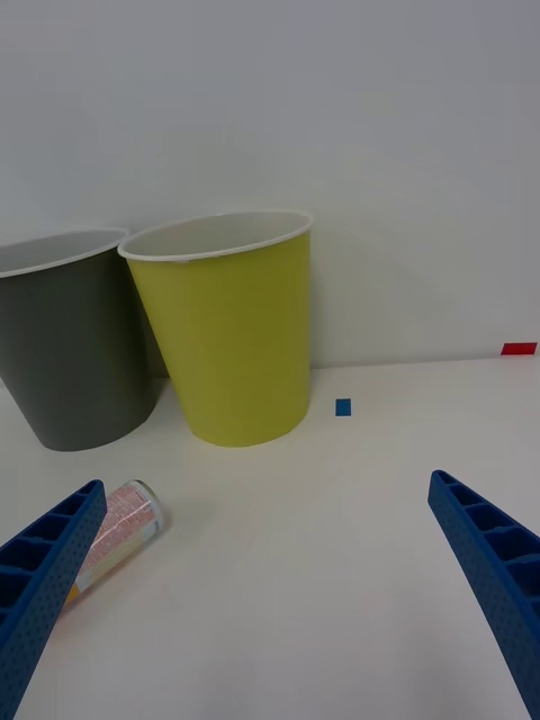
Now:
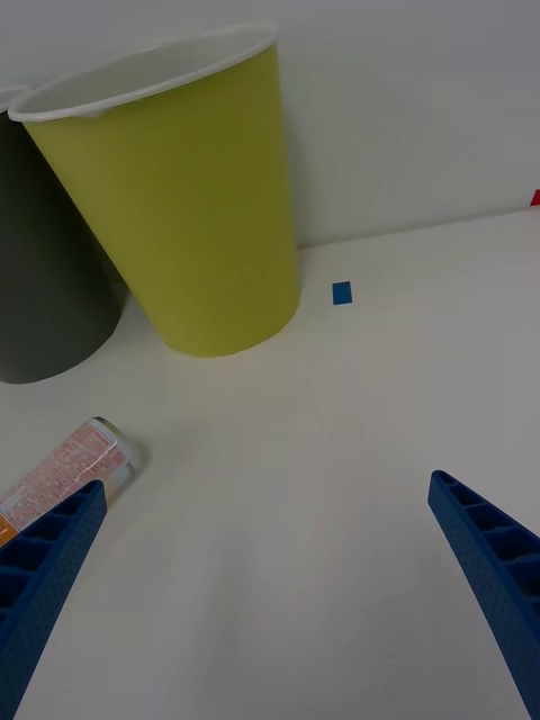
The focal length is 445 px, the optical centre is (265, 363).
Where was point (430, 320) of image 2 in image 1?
[413, 435]
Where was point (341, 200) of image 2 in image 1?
[348, 334]
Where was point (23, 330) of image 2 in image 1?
[80, 405]
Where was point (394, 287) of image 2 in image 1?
[386, 407]
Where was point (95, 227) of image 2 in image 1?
[159, 333]
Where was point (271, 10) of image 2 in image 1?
[307, 201]
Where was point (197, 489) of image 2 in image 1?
[209, 551]
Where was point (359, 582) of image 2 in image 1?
[339, 636]
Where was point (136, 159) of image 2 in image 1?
[205, 292]
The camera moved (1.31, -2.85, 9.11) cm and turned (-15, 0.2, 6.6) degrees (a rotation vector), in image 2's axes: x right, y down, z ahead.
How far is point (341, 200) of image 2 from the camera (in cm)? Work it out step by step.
Match in image 1: (348, 334)
Lens distortion: small
With the camera's turn undone = (348, 334) rotated by (15, -0.2, -6.6) degrees = (340, 202)
Parallax in y = 202 - 200 = 2 px, too small to triangulate
Depth ≈ 50.3 cm
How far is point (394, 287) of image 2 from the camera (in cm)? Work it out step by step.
Match in image 1: (386, 407)
Lens distortion: small
With the camera's turn undone = (386, 407) rotated by (15, -0.2, -6.6) degrees = (383, 276)
Parallax in x = 383 - 394 = -11 px
Pixels from centre = 383 - 265 = 118 px
Depth = (focal length * move right - pixels from centre * move ahead) / parallax = (445 * 1.31 - 118 * 9.11) / (-11) = (582.95 - 1074.98) / (-11) = -492.03 / (-11) = 44.7 cm
